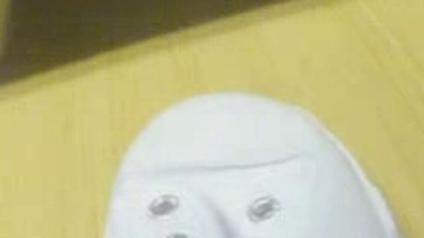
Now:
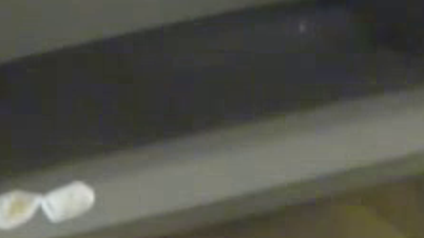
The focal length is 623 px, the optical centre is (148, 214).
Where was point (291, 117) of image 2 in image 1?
out of view
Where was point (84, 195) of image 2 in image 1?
out of view
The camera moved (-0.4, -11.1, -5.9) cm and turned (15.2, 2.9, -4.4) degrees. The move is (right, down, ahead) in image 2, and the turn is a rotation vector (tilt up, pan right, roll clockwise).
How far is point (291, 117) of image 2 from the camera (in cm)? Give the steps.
In image 1: out of view, so can't triangulate
Depth by eye ≈ 34.3 cm
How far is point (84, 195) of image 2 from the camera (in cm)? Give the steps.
In image 1: out of view, so can't triangulate
Depth by eye ≈ 30.7 cm
